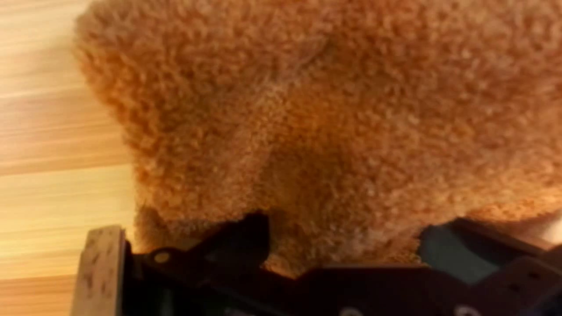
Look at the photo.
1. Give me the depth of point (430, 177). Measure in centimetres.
I'd estimate 10.4 centimetres.
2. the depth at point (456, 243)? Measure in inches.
Roughly 4.2 inches.
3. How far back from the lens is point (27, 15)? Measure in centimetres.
Close to 9.8 centimetres.
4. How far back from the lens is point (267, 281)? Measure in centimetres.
8.1 centimetres, roughly.
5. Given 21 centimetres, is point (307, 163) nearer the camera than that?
Yes.
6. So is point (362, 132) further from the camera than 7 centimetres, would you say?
Yes.
